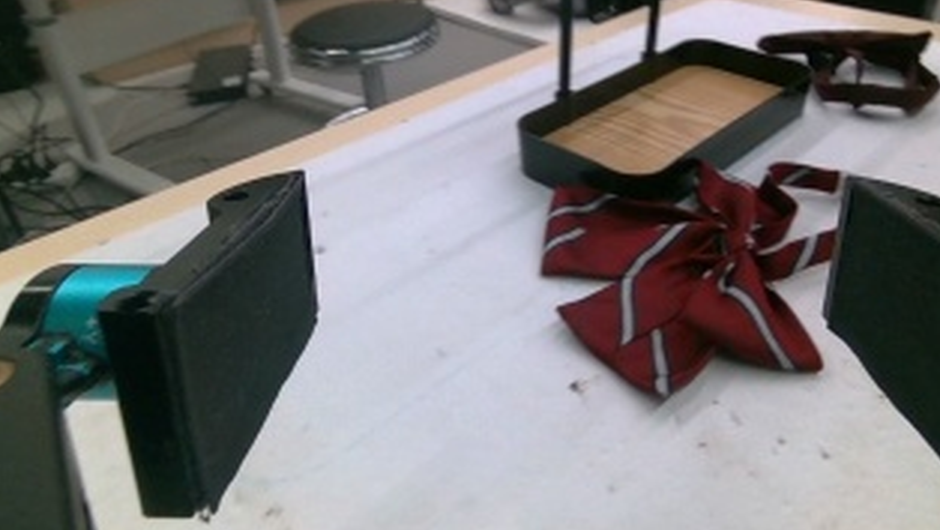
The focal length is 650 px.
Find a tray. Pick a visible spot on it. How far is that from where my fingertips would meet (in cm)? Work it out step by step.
Where the fingertips would meet: at (562, 219), depth ≈ 11.4 cm
Tray: at (705, 97), depth ≈ 44.8 cm
Ahead = object depth - fingertip depth = 44.8 - 11.4 = 33.4 cm
Right of the fingertips ≈ 12.7 cm
Down from the fingertips ≈ -6.2 cm
Distance = √(ahead² + right² + down²) = √(33.4² + 12.7² + (-6.2)²) = 36.3 cm
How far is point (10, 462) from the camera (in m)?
0.049
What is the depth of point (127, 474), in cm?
22.9
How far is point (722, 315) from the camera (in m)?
0.256
